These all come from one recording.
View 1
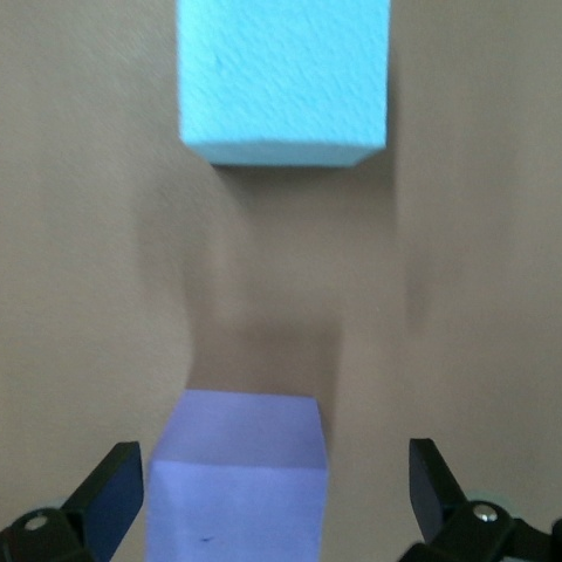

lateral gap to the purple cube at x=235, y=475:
left by 11 millimeters
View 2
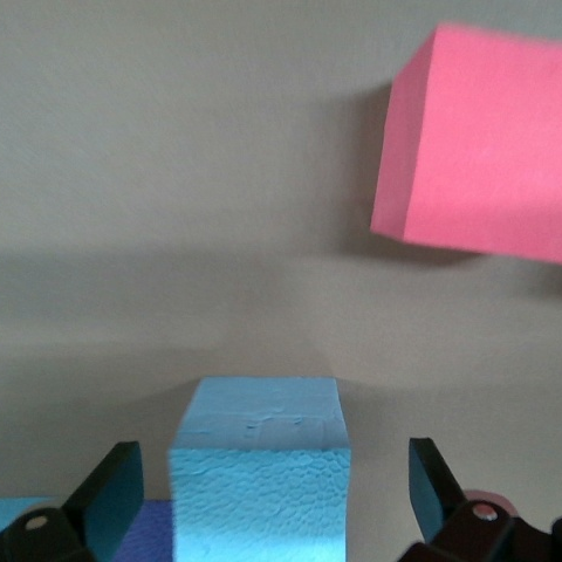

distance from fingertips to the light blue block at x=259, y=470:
20 millimeters
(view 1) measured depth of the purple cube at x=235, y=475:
140 millimeters
